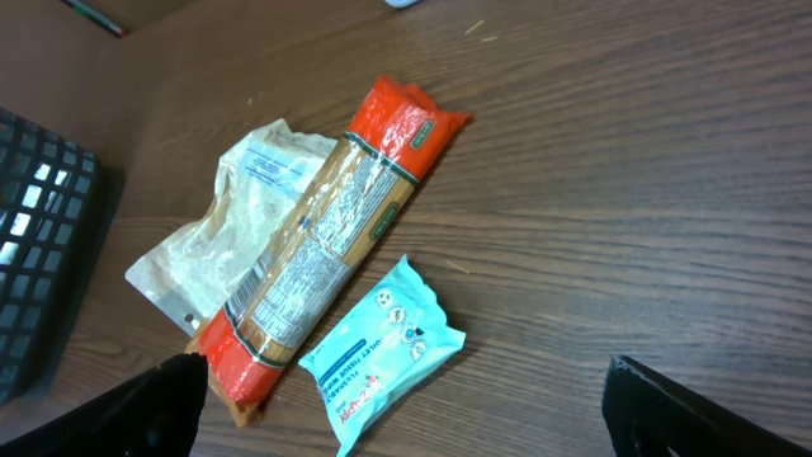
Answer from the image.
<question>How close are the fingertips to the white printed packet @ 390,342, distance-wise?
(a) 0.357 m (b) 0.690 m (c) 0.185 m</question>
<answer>(c)</answer>
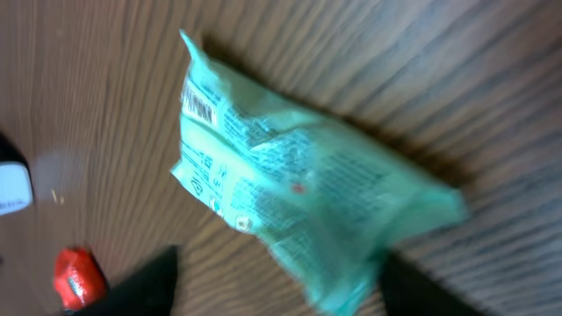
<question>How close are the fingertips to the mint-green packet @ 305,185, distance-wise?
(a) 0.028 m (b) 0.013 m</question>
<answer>(a)</answer>
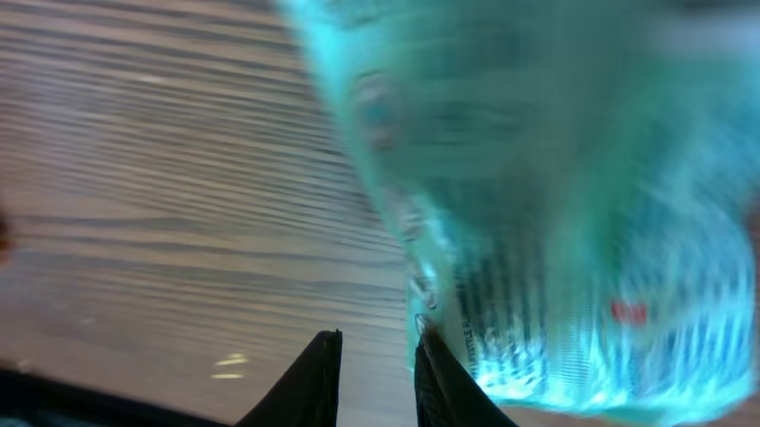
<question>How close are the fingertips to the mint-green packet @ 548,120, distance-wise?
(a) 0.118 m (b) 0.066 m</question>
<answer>(b)</answer>
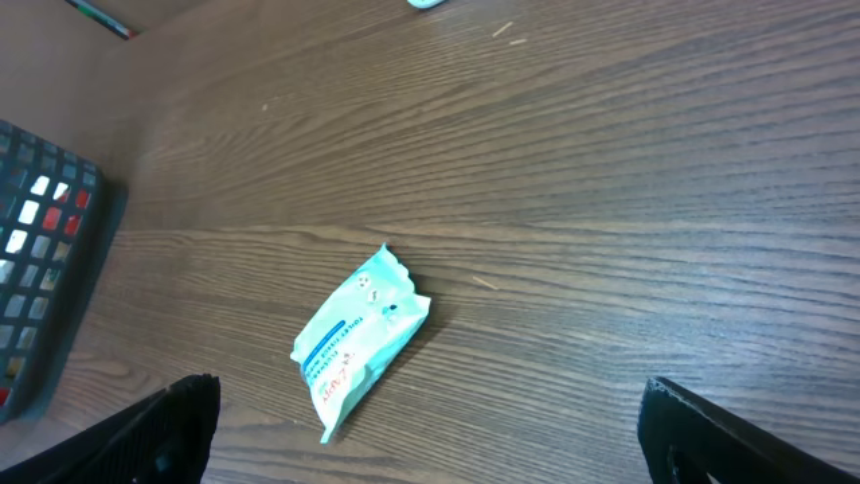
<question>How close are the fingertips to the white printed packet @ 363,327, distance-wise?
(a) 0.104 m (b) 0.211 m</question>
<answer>(b)</answer>
